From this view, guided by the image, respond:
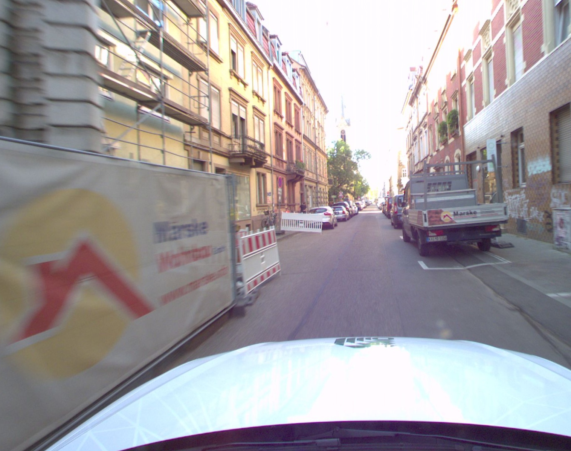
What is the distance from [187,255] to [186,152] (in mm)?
10880

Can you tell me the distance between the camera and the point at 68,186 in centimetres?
283

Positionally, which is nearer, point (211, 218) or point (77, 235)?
point (77, 235)

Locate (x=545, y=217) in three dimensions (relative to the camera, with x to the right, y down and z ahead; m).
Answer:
(7.56, -0.20, 9.39)

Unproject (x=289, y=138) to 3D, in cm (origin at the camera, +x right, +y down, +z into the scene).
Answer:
(49, -721, 3080)

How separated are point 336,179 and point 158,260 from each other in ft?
202

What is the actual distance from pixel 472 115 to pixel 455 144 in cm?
345

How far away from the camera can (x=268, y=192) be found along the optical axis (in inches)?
975

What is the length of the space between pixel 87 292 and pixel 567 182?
1004 cm

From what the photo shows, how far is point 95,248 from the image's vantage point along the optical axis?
3.05m

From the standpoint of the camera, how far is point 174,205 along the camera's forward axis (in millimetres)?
4087

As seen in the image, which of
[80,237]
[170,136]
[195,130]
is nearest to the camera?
[80,237]

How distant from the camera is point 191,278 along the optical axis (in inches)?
172

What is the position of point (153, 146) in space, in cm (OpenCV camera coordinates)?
(-348, -217, 1077)

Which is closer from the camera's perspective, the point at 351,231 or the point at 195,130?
the point at 195,130

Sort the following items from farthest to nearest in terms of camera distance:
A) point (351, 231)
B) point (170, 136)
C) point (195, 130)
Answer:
point (351, 231) → point (195, 130) → point (170, 136)

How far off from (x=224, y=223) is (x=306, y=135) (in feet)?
114

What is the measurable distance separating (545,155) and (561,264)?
4275 mm

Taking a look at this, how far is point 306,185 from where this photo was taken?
3865cm

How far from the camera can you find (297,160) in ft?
96.6

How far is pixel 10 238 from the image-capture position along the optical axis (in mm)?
2426

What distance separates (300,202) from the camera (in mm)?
34369

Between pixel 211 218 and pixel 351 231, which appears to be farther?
pixel 351 231
